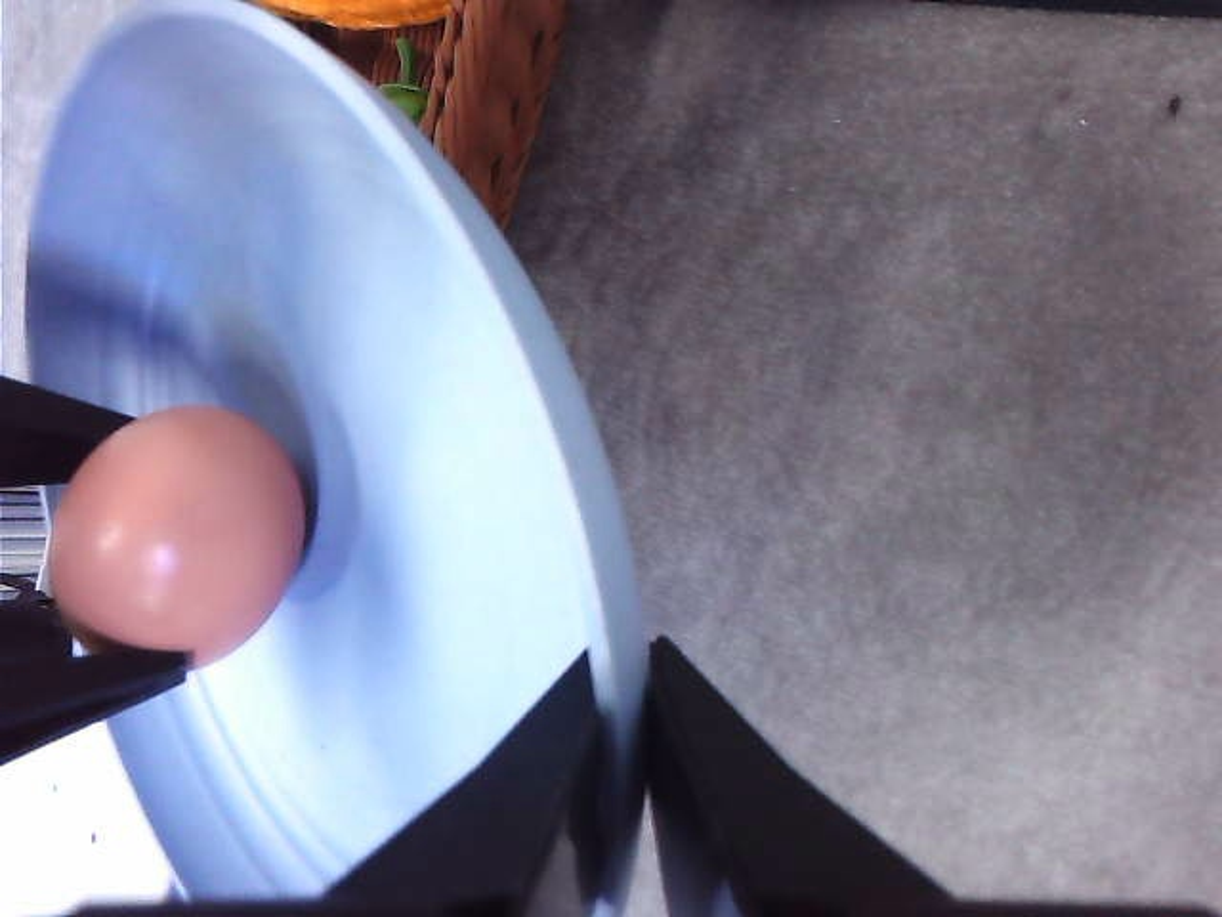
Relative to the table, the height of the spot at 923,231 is 0.000 meters.
